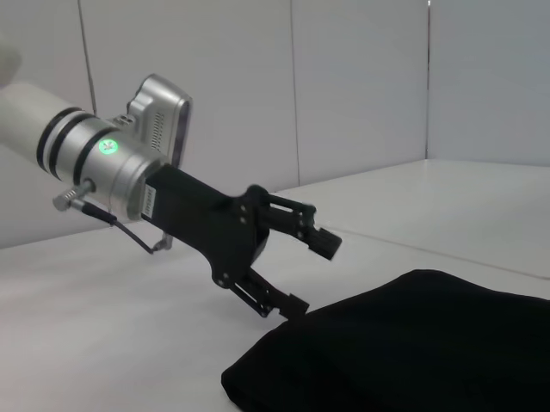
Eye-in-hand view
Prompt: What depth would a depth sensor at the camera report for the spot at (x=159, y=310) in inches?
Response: 19.0

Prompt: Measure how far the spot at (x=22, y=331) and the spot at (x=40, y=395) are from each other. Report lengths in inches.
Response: 4.9

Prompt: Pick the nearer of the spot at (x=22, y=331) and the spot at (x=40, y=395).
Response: spot at (x=40, y=395)

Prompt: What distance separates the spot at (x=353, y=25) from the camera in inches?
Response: 42.7

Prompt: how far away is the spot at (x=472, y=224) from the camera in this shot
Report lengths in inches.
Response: 27.7

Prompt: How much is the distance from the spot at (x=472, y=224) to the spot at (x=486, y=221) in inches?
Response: 0.9

